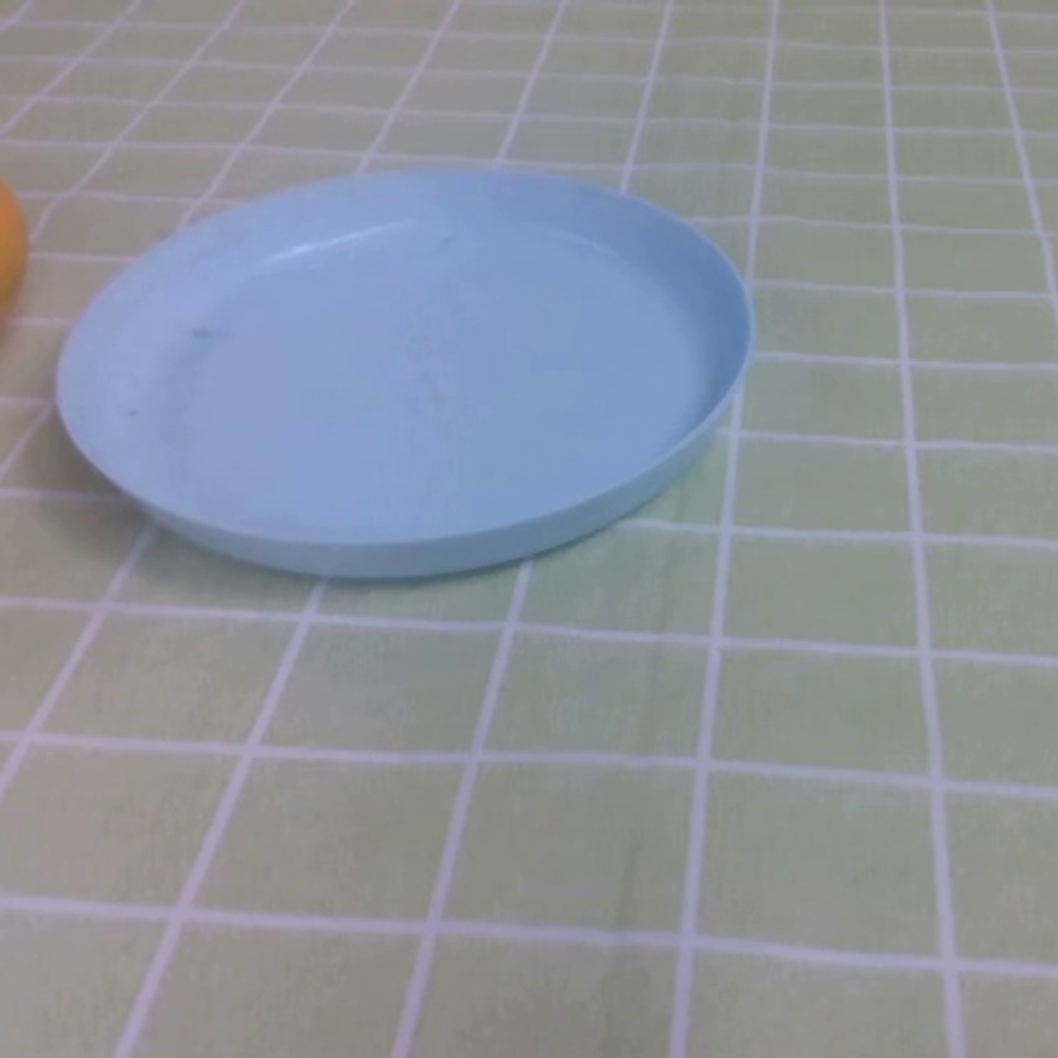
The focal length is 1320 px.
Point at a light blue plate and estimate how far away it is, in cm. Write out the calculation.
Location: (389, 373)
Edges: (60, 374), (741, 374)
Span in the image = 741 - 60 = 681 px
Actual span ≈ 17.8 cm
Distance = focal length * actual span / span in the image = 1320 * 17.8 / 681 = 34.5 cm
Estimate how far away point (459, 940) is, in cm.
24.8
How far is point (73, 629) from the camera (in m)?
0.305
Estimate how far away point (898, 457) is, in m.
0.357
